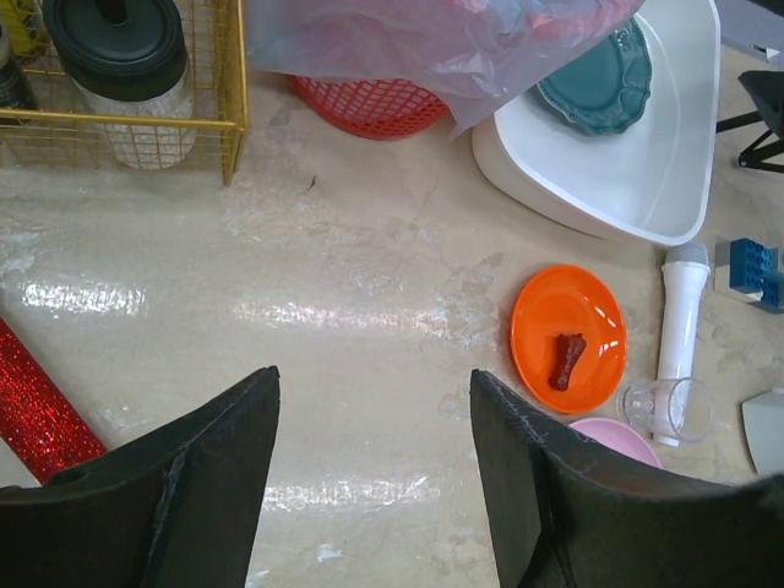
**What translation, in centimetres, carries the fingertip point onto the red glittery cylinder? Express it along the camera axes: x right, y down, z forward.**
(-21.3, 5.6, 14.4)

